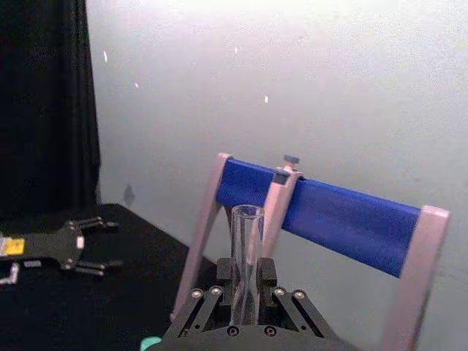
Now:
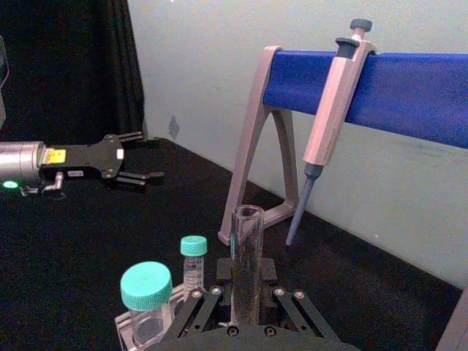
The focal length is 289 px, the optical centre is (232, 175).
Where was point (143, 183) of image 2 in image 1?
[102, 273]
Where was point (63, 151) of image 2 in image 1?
[22, 241]
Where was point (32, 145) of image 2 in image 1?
out of view
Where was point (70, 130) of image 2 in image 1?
[17, 193]
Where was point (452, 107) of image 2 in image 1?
[355, 230]
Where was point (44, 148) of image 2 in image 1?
[2, 237]
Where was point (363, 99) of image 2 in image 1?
[295, 213]
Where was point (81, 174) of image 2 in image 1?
[38, 264]
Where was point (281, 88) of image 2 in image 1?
[231, 190]
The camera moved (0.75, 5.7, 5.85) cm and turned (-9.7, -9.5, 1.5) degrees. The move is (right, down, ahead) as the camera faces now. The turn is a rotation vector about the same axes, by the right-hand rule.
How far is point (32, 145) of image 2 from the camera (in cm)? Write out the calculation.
Match in image 1: out of view, so can't triangulate
Depth by eye ≈ 35.2 cm
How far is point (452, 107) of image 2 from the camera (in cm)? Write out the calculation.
Match in image 1: (355, 230)
Lens distortion: small
Corrected for the turn = (355, 230) rotated by (9.7, 9.5, -1.5) degrees = (415, 179)
Shift in y = 179 - 107 = 72 px
Pixels from centre = 179 - 175 = 4 px
Depth = (focal length × move down - pixels from centre × move ahead) / shift = (289 × 5.7 - 4 × 5.85) / 72 = (1647.3 - 23.4) / 72 = 1623.9 / 72 = 22.6 cm
